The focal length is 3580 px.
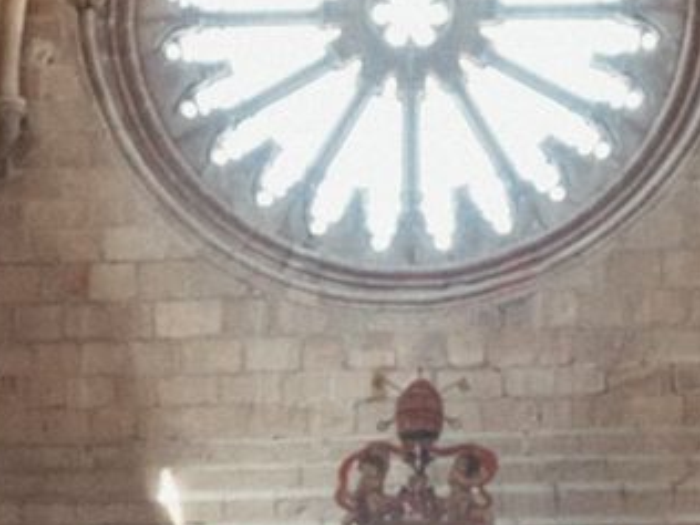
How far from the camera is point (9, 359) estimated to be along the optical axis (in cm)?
2590

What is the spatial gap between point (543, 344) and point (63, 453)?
11.6ft

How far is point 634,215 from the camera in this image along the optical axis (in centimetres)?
2607

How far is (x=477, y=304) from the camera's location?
2602cm

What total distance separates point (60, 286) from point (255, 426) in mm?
1793

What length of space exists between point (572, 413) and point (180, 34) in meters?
4.35

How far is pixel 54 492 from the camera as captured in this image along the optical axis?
84.1 feet

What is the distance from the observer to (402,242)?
2665 cm

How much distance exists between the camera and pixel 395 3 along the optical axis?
89.2 ft

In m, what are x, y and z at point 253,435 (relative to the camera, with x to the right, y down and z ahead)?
(-0.69, 1.24, 25.72)

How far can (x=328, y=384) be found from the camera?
2587 centimetres

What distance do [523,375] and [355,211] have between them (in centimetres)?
202

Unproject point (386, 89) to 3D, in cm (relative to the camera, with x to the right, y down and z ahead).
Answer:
(28, -131, 2714)

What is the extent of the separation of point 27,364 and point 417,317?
2850mm

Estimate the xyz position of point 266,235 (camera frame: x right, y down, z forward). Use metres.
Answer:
(-0.61, -0.20, 26.41)

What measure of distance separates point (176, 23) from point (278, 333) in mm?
2724

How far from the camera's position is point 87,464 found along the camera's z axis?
25.7m

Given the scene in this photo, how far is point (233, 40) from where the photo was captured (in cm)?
2732
